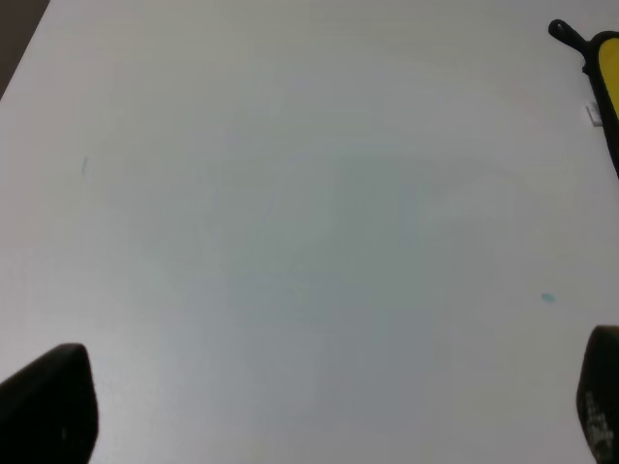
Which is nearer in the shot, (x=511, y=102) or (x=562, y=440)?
(x=562, y=440)

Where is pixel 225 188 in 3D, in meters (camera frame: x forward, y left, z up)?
(0.410, 0.058, 0.028)

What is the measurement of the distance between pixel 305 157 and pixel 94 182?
0.484 ft

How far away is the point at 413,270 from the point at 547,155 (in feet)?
0.484

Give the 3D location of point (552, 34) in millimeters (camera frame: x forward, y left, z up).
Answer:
(508, -209, 166)

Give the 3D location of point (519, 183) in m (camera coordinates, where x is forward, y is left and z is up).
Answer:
(0.425, -0.152, 0.033)

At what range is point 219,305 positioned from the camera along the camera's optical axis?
363 millimetres

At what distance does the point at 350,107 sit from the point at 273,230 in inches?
4.96

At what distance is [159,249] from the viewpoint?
0.381 metres

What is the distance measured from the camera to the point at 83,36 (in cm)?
48.1

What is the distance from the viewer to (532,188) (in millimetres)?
423

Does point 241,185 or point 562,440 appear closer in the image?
point 562,440

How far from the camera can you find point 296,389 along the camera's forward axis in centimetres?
33.8

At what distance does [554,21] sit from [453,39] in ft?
0.304

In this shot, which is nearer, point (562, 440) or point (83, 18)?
point (562, 440)

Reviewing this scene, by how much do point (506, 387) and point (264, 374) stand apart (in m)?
0.141

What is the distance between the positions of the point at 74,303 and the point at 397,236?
208 millimetres

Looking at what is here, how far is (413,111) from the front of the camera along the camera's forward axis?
1.494 ft

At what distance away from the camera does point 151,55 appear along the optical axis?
473 millimetres

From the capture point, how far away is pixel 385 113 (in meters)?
0.453

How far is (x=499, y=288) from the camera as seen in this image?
1.244 feet
